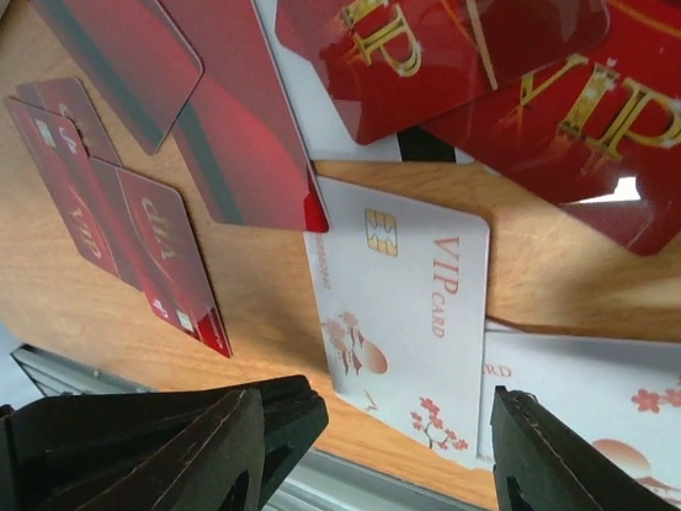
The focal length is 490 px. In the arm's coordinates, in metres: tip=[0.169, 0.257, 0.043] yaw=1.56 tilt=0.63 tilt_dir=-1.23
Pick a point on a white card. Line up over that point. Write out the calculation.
White card: at (398, 266)
Spot straight below the gripper: (455, 315)
Gap right in the image ≈ -0.016 m
Gap up in the image ≈ 0.008 m
Image right, in the arm's axes = (cos(yaw), sin(yaw)) = (cos(1.56), sin(1.56)) = (0.011, 1.000)
Image up, in the arm's axes = (-sin(yaw), cos(yaw)) = (-1.000, 0.011)
Move = gap right * image right + gap up * image up = -0.016 * (0.011, 1.000) + 0.008 * (-1.000, 0.011) = (-0.008, -0.016) m
New position = tip + move = (0.169, 0.257) + (-0.008, -0.016) = (0.161, 0.241) m
Length of the move = sqrt((-0.008)^2 + (-0.016)^2) = 0.018 m
Lined up before the move (within 0.02 m)? 0.018 < 0.02, so yes
